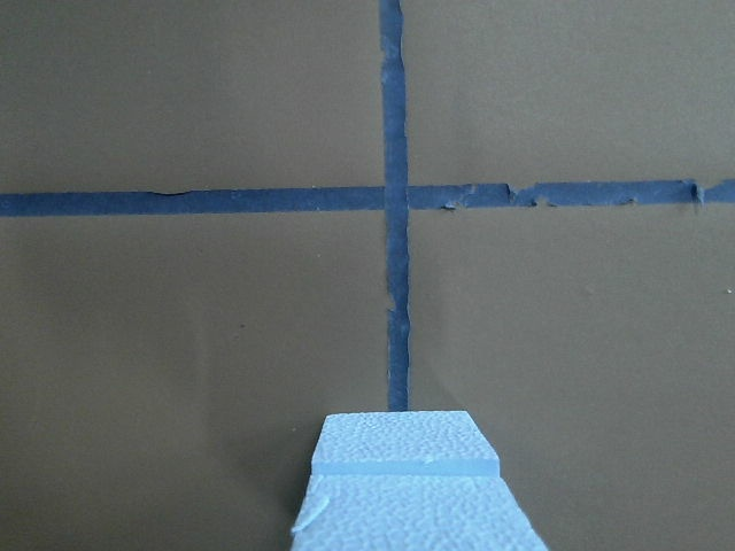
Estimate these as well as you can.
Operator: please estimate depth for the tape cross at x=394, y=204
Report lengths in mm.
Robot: 226 millimetres, roughly.
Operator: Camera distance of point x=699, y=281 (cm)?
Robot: The camera is 22.5 centimetres from point x=699, y=281.
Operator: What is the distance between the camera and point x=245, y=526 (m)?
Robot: Looks like 0.230 metres.
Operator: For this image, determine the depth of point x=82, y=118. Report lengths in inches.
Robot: Somewhere near 8.9 inches.
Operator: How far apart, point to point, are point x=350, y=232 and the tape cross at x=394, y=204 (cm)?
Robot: Looks like 2.2 centimetres.
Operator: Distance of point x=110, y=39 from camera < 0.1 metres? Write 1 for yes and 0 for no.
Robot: 0
